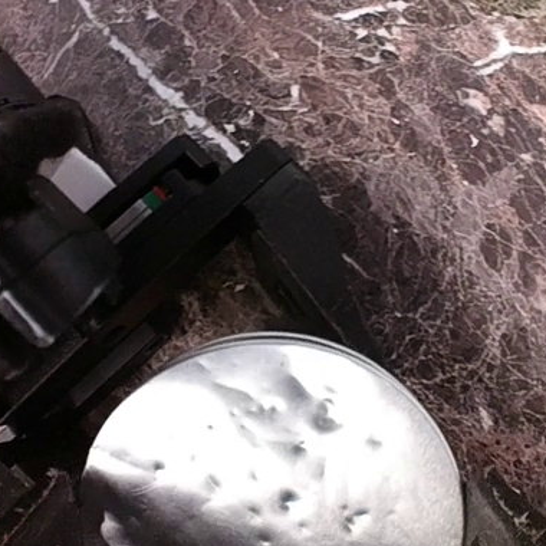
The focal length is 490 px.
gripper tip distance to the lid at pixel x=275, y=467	0.4 in.
